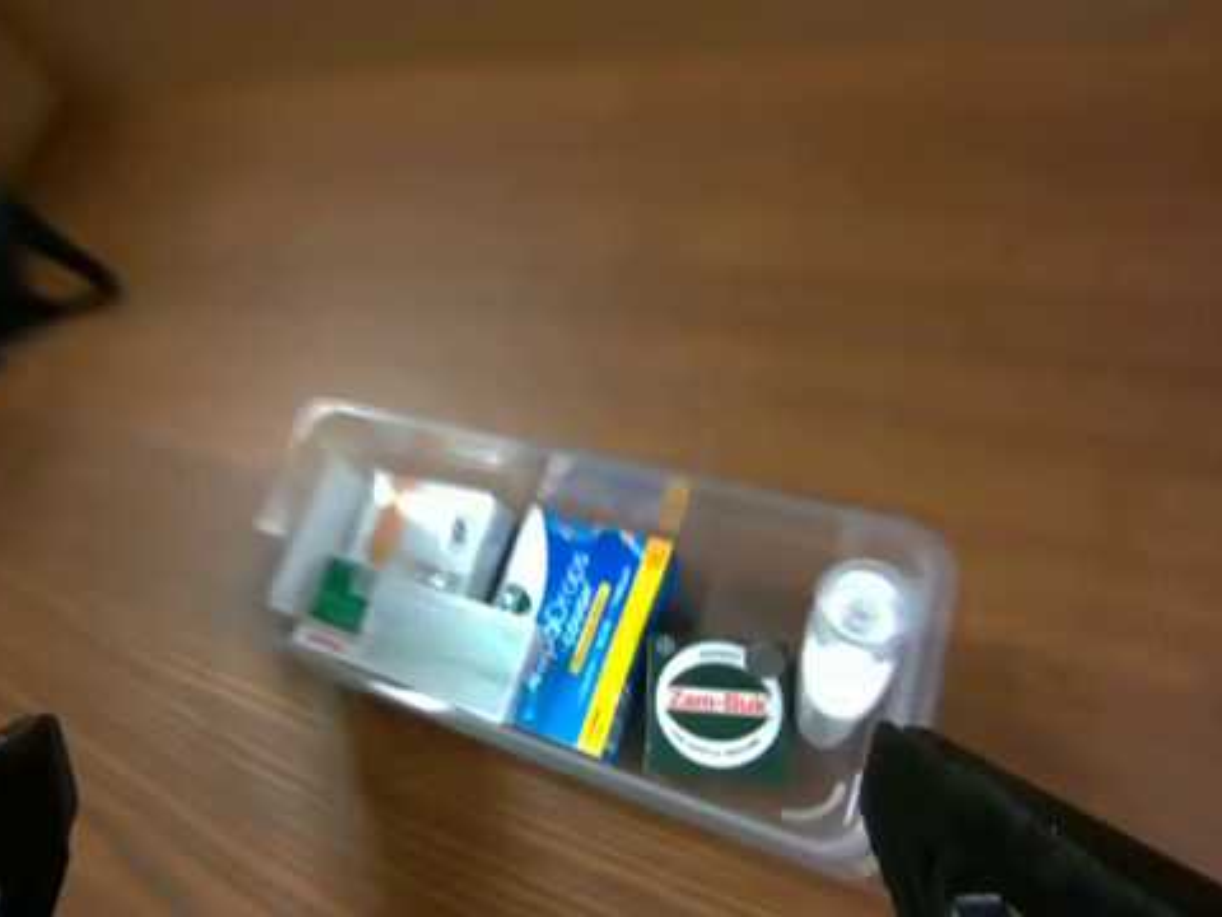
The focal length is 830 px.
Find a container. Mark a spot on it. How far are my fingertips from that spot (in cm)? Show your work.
Where the fingertips would meet: at (486, 759), depth: about 9.5 cm
Container: at (765, 538), depth: about 43.3 cm
Ahead = object depth - fingertip depth = 43.3 - 9.5 = 33.8 cm
Right of the fingertips: about 14.5 cm
Down from the fingertips: about 0.9 cm
Total distance = sqrt(ahead^2 + right^2 + down^2) = sqrt(33.8^2 + 14.5^2 + 0.9^2) = 36.8 cm
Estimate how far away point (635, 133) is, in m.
0.59
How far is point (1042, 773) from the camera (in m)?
0.35
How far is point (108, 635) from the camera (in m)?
0.55
